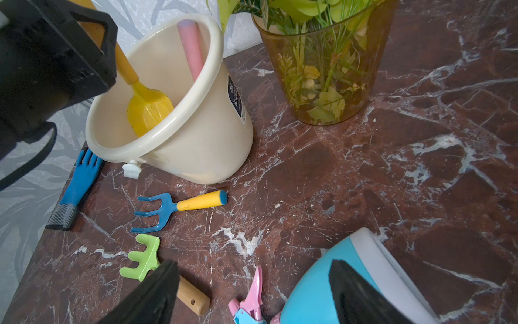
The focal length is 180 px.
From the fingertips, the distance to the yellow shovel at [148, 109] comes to 9.8 in.
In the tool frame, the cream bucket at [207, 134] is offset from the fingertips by 2.4 in left, 0.6 in up and 6.4 in forward.
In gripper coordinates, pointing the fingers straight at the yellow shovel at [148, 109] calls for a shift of 5.9 in left and 1.4 in up.
